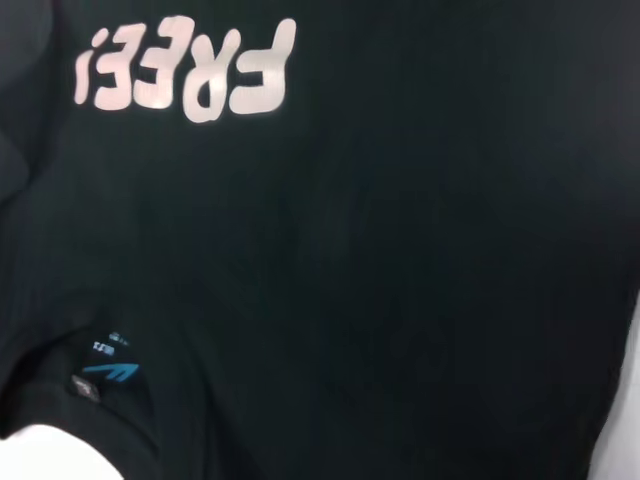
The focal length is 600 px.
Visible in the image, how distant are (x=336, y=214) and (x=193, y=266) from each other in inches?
3.39

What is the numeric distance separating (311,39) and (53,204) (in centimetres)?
20.5

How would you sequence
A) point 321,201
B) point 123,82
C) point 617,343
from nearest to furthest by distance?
1. point 617,343
2. point 321,201
3. point 123,82

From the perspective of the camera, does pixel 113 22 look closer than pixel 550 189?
No

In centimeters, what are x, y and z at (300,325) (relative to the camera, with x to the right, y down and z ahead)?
(-1.1, 3.6, 26.0)

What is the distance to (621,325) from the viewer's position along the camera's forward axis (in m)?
0.193

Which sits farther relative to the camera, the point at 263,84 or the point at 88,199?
the point at 88,199

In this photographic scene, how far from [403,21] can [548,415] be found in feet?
0.541

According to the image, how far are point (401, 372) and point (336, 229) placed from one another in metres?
0.066

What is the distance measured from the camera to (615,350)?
0.633 feet

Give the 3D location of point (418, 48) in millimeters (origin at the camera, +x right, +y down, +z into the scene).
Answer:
(38, -79, 250)

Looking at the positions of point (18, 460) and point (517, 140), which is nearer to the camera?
point (517, 140)

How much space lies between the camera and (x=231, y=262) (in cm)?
28.8

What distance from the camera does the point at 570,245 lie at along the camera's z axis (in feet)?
0.668

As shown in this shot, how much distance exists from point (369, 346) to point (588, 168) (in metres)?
0.103

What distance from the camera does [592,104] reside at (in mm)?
207

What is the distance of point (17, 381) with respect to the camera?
0.366 meters

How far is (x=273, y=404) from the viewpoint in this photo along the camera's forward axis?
261mm

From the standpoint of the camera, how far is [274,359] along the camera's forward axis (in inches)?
10.41

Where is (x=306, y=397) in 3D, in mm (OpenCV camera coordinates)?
(-8, 65, 252)

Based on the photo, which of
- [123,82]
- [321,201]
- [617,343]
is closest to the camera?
[617,343]

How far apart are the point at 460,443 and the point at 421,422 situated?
1.6 cm

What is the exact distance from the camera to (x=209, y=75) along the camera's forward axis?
32.0 cm
